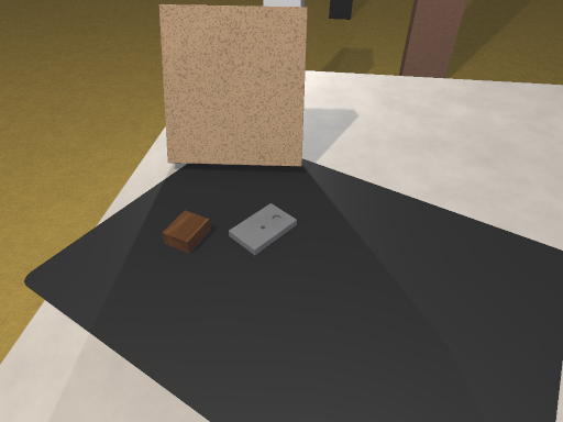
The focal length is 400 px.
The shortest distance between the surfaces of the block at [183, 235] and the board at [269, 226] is 2 cm.
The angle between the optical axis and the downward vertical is 49°.
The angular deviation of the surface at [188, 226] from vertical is 90°.
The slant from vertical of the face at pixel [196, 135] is 25°.
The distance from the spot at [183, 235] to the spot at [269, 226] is 9 cm.
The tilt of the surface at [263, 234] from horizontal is 1°.
